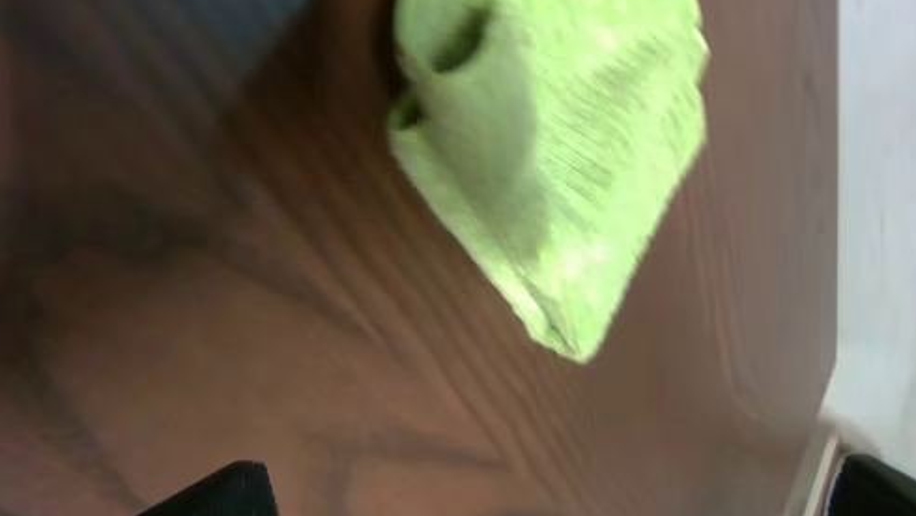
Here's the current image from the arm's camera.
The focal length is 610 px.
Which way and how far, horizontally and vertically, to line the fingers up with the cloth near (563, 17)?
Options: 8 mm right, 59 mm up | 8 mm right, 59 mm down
8 mm right, 59 mm up
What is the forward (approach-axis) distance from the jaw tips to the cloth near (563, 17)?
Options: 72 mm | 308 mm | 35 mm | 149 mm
149 mm
